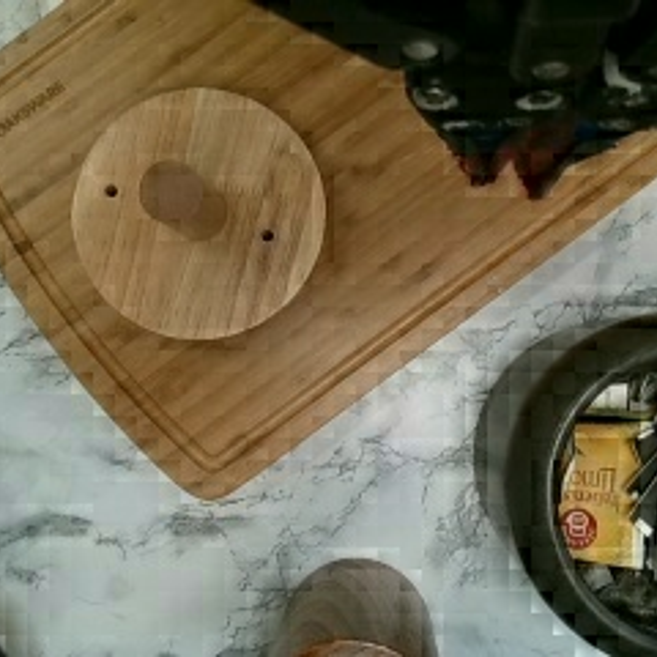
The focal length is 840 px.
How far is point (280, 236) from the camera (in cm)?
47.3
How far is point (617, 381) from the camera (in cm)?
40.2
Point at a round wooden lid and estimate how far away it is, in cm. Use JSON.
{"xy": [198, 212], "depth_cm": 41.7}
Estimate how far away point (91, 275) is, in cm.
47.5
